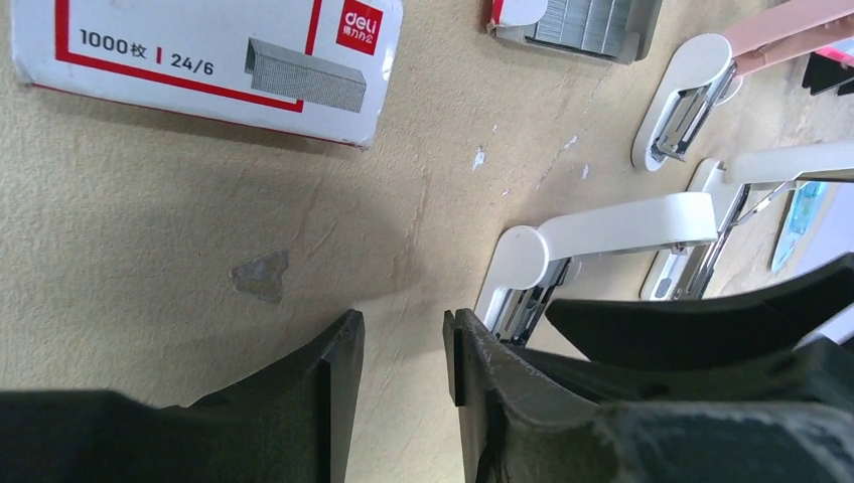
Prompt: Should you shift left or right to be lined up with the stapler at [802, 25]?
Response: Right

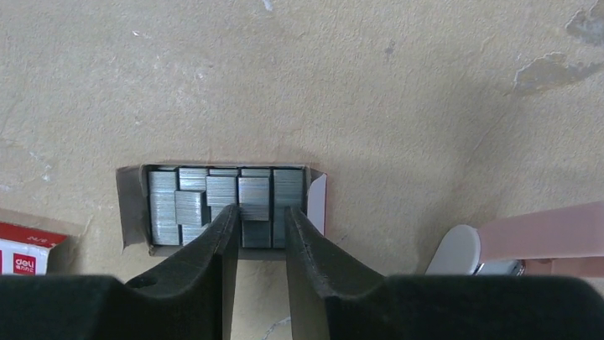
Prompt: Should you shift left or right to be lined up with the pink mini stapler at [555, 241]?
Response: Right

